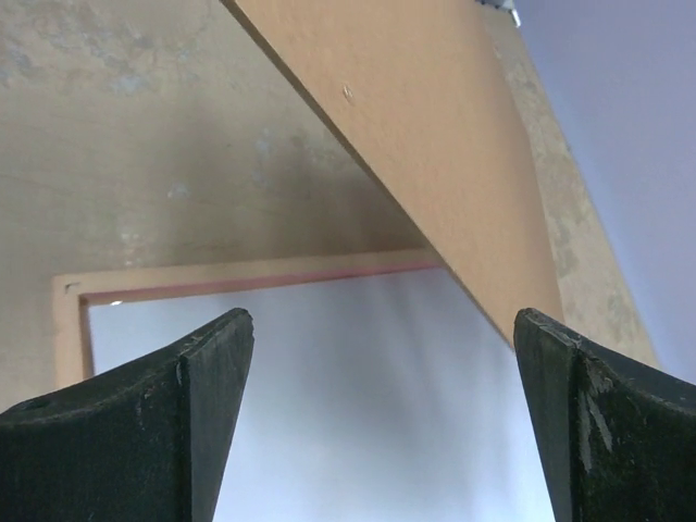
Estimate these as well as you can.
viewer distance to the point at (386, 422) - 38.5cm
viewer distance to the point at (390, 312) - 42.9cm
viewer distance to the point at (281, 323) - 38.6cm
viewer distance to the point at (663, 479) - 6.5cm
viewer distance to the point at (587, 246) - 57.9cm
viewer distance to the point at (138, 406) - 8.3cm
